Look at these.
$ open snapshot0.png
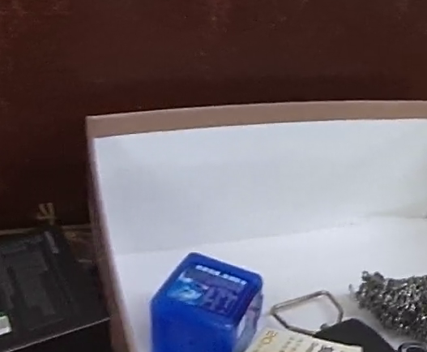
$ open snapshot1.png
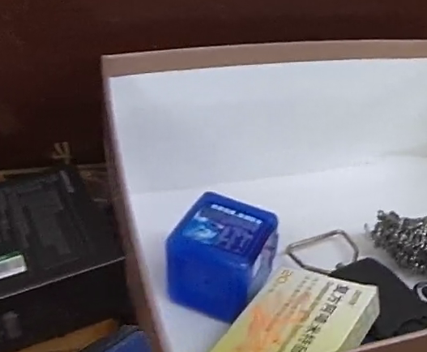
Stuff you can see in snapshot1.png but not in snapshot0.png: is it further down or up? down
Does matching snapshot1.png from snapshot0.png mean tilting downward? yes
